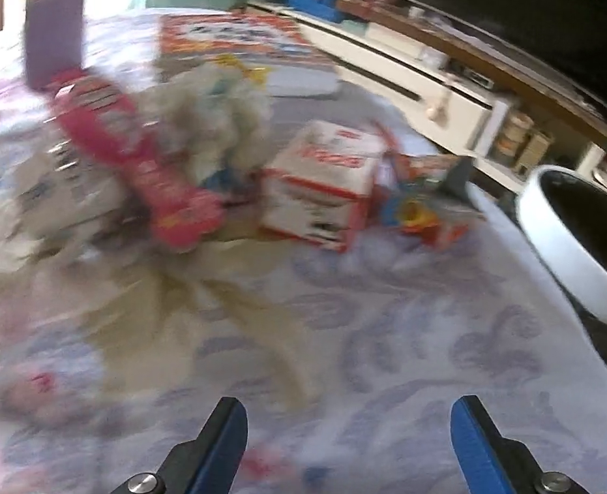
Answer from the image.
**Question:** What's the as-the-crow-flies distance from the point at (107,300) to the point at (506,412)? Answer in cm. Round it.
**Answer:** Somewhere around 18 centimeters.

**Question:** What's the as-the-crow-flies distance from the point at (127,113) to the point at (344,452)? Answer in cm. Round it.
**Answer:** Somewhere around 17 centimeters.

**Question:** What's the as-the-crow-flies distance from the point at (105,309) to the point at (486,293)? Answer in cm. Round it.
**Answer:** Somewhere around 19 centimeters.

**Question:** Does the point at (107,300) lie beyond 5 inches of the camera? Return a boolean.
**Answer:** true

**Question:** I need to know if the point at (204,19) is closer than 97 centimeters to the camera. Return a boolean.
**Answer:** true

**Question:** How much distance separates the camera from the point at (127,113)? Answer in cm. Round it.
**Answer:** It's 17 centimeters away.

